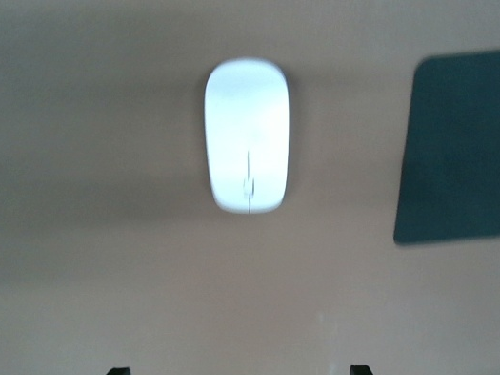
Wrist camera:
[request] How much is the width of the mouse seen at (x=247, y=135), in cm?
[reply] It's about 6.1 cm across.
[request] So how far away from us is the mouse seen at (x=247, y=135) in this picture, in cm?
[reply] It's about 26.9 cm away.
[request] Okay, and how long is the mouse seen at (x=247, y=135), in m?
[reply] I'd guess 0.118 m.
